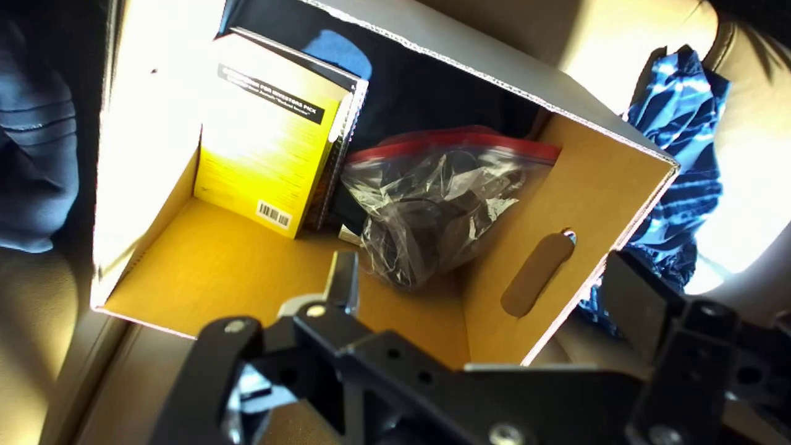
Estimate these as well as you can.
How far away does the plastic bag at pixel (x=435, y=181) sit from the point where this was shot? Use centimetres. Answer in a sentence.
Seen from the camera, the plastic bag at pixel (x=435, y=181) lies at a depth of 54.4 cm.

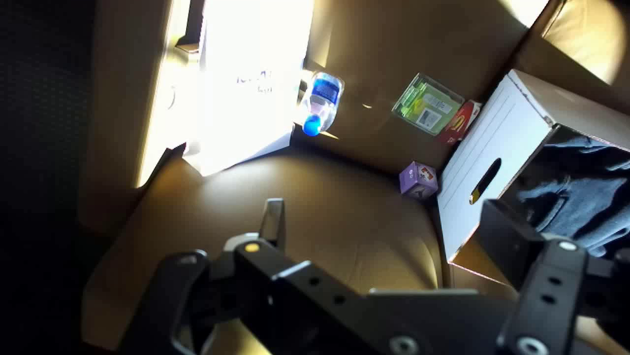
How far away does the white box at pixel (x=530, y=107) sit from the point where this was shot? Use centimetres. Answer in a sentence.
Seen from the camera, the white box at pixel (x=530, y=107) lies at a depth of 59.8 cm.

